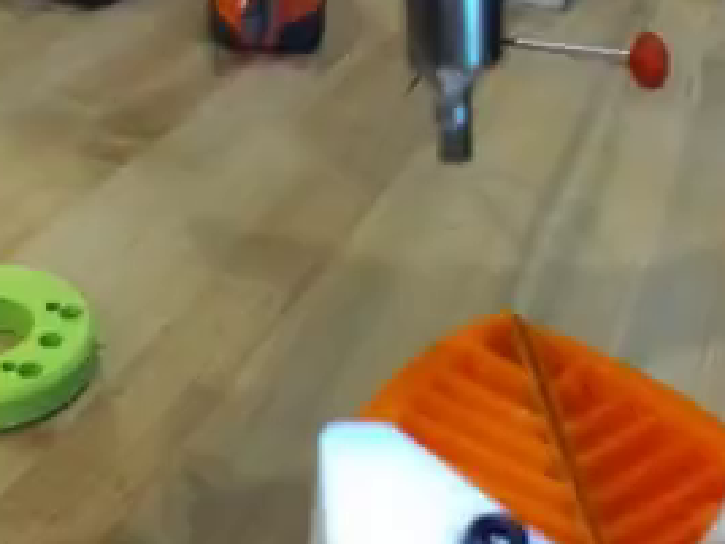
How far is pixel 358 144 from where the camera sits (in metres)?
0.604

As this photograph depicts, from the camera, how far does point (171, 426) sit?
0.390m

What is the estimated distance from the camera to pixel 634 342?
0.477m

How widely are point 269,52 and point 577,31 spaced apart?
25.8 centimetres

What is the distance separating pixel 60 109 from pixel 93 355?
24.5cm

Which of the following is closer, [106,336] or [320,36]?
[106,336]

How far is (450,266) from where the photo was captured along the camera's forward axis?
0.509 metres

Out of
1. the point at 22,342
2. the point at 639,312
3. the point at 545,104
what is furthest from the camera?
the point at 545,104

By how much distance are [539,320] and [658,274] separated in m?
0.086

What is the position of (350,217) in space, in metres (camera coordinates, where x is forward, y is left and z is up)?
(0.536, 0.007, 0.029)

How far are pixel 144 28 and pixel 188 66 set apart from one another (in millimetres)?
72

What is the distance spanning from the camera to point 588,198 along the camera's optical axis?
585mm

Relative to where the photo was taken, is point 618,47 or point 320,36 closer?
point 320,36

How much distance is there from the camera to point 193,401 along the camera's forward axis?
1.323 feet

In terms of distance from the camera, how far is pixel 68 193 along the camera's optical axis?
52.1 centimetres

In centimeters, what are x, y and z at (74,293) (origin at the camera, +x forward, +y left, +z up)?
(41.6, 12.5, -0.9)

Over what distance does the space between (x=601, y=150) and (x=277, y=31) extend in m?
0.231

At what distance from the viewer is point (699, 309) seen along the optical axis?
50.5 centimetres

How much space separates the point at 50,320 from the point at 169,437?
2.82 inches

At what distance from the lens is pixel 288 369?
427mm

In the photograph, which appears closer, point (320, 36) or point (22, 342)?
point (22, 342)

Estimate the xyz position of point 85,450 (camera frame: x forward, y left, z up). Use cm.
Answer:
(37.2, 10.8, -6.9)

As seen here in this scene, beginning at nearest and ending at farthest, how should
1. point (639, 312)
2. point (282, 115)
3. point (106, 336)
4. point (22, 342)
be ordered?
point (22, 342) < point (106, 336) < point (639, 312) < point (282, 115)
